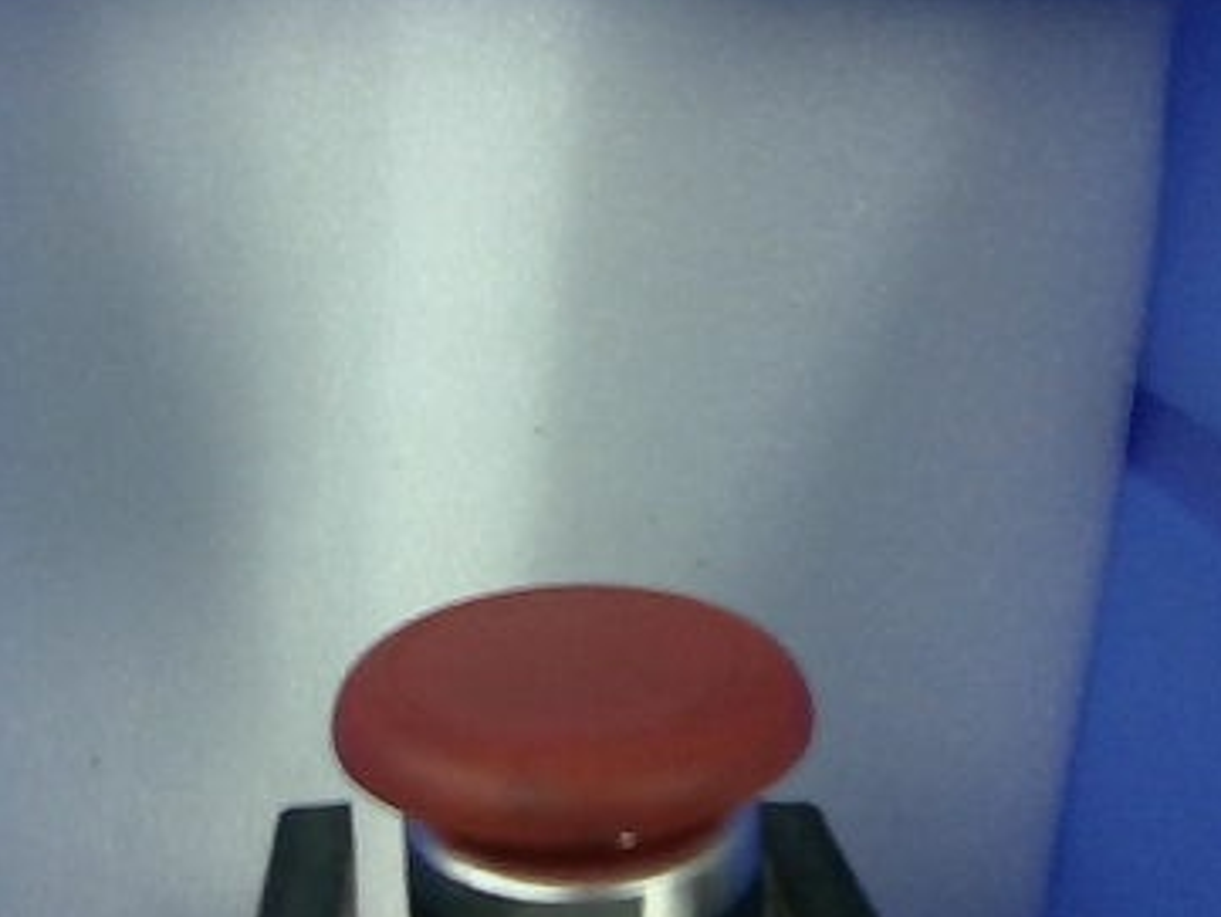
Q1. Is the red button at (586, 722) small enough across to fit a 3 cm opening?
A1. Nope.

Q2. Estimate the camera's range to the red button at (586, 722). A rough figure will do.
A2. About 13 cm.

